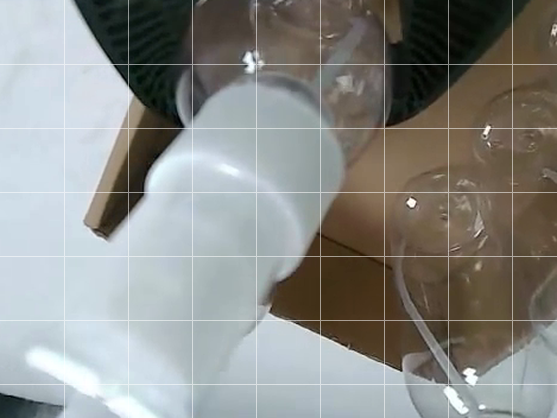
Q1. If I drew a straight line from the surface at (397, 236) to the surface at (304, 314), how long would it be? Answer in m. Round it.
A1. 0.05m.

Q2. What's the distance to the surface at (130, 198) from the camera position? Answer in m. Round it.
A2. 0.19m.

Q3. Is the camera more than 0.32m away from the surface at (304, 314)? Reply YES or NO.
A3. NO.

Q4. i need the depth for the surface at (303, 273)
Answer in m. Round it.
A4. 0.22m.

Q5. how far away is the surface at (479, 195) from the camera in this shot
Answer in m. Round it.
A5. 0.21m.

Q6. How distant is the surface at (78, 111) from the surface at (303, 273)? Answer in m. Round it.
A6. 0.11m.

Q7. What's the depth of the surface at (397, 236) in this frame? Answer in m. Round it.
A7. 0.22m.

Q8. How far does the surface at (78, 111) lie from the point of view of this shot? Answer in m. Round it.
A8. 0.22m.

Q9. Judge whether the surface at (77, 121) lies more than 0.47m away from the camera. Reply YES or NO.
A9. NO.

